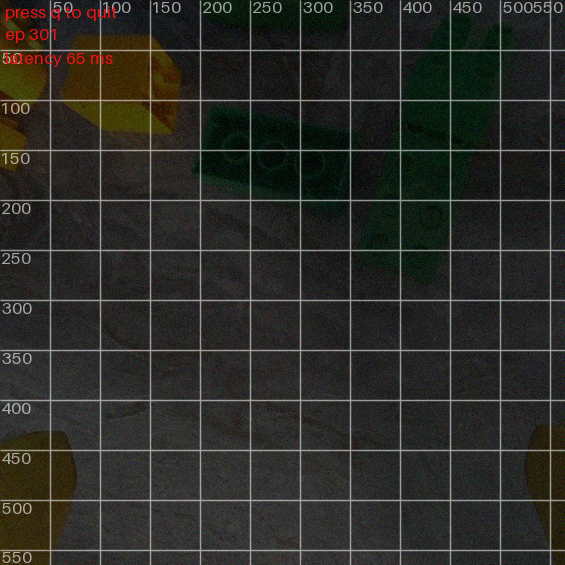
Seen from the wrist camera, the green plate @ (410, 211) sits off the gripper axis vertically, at 1.4 centimetres up.
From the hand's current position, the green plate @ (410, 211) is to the right.
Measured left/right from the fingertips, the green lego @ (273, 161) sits 1.0 centimetres left.
